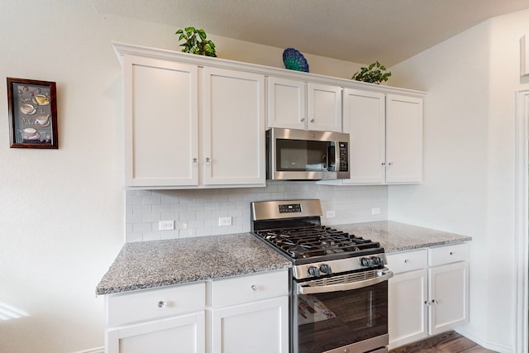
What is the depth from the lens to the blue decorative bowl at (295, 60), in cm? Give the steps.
Edges: (282, 60), (307, 60)
Physical span parallel to the image plane ~ 21.4 cm
Span in pixels = 307 - 282 = 25 px
Focal length ~ 250 px
Distance = focal length * physical span / span in pixels = 250 * 21.4 / 25 = 214.0 cm
